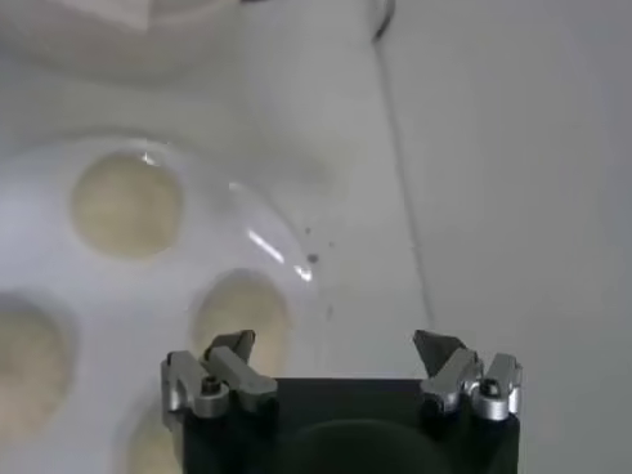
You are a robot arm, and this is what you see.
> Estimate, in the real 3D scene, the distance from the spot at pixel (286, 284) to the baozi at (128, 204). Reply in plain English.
The vector from the spot at pixel (286, 284) to the baozi at (128, 204) has a length of 14cm.
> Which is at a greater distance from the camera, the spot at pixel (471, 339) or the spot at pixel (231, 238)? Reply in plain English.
Checking the spot at pixel (471, 339) against the spot at pixel (231, 238), the farther from the camera turns out to be the spot at pixel (471, 339).
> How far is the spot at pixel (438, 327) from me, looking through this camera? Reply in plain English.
In this image, the depth of the spot at pixel (438, 327) is roughly 45cm.
